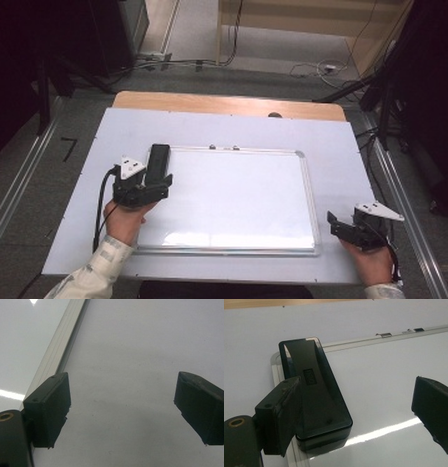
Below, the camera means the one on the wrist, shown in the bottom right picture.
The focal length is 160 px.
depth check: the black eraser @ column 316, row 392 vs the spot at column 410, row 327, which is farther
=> Farther: the spot at column 410, row 327
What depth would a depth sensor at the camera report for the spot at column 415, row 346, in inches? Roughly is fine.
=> Depth: 10 inches.
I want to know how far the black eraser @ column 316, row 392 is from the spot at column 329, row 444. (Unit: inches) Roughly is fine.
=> About 2 inches.
